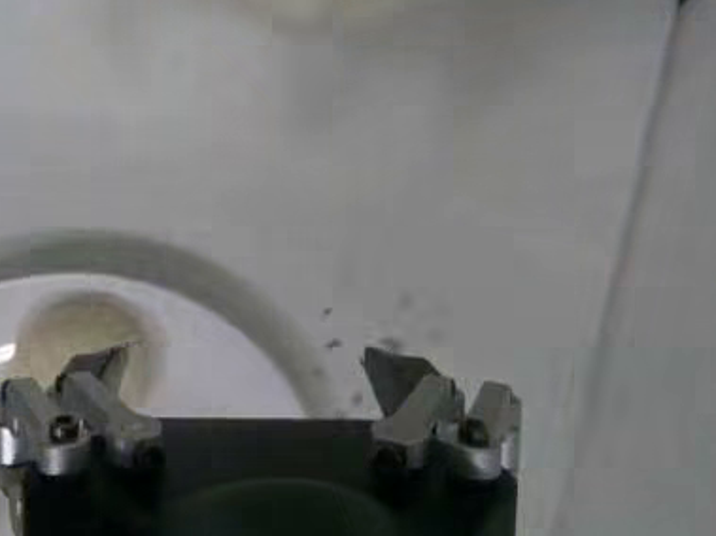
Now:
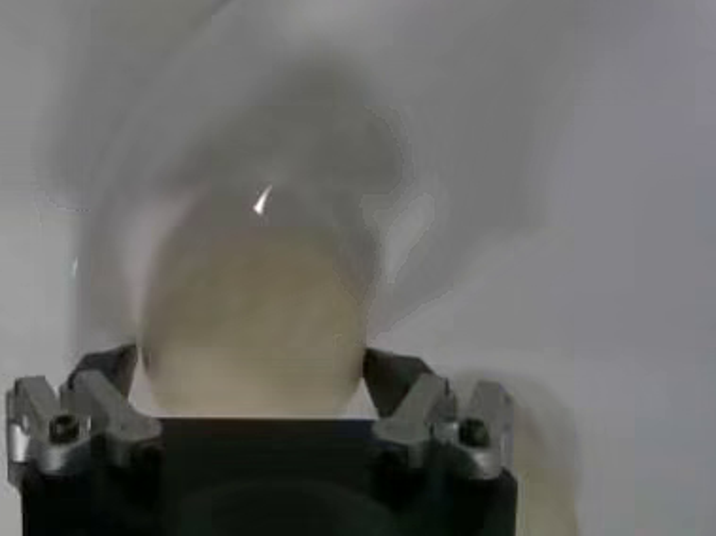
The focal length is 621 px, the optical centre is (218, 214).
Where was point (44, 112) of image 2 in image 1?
out of view
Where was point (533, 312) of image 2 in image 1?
hidden
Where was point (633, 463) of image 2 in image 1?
out of view
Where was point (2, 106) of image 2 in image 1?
out of view
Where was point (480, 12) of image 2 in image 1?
[93, 328]
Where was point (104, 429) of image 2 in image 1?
on the gripper
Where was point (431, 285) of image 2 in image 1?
hidden
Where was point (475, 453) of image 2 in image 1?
on the gripper
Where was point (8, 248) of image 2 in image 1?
out of view
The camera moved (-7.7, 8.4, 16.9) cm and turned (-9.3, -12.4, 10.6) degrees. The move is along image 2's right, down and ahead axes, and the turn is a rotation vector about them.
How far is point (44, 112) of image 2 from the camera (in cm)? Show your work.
Match in image 1: out of view, so can't triangulate
Depth by eye ~ 24.2 cm
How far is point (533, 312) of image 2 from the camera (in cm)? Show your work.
Match in image 1: hidden, so can't triangulate
Depth by eye ~ 24.0 cm
